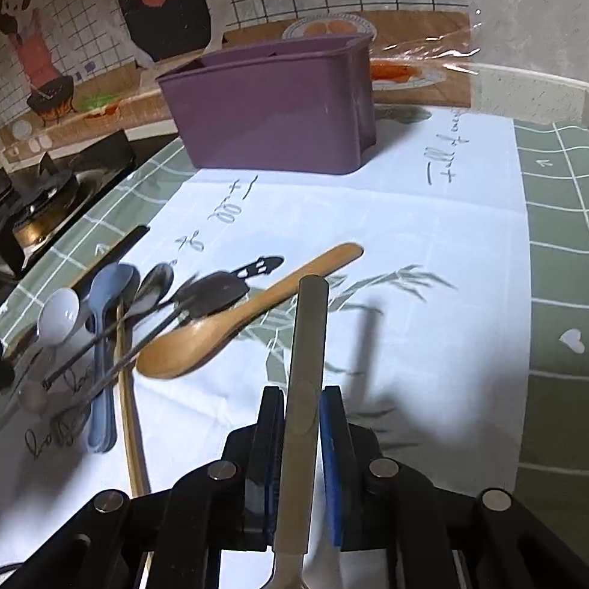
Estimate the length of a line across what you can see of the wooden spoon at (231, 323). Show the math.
True size ≈ 14.8 cm
Opposite edges: (139, 372), (361, 254)
Size in the image = √((361 - 139)² + (372 - 254)²) = 251 px
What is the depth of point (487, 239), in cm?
21.2
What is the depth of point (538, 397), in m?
0.140
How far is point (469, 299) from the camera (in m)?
0.185
